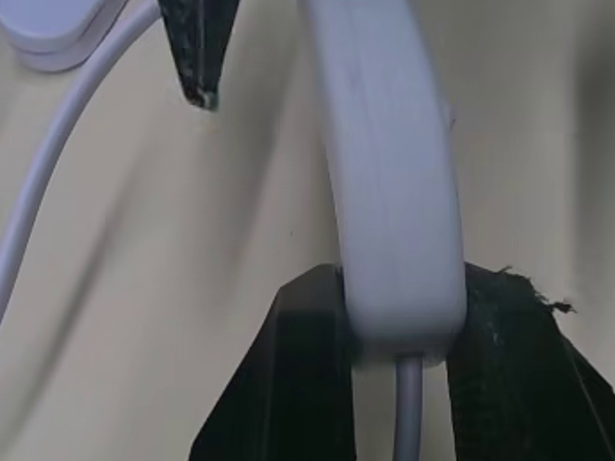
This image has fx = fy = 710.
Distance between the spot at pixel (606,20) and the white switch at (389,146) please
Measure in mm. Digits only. 127
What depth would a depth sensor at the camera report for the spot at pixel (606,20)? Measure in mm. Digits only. 177
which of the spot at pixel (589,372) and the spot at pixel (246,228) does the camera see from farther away spot at pixel (246,228)
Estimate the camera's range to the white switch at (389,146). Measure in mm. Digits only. 79
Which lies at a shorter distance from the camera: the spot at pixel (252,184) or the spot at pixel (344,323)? spot at pixel (344,323)
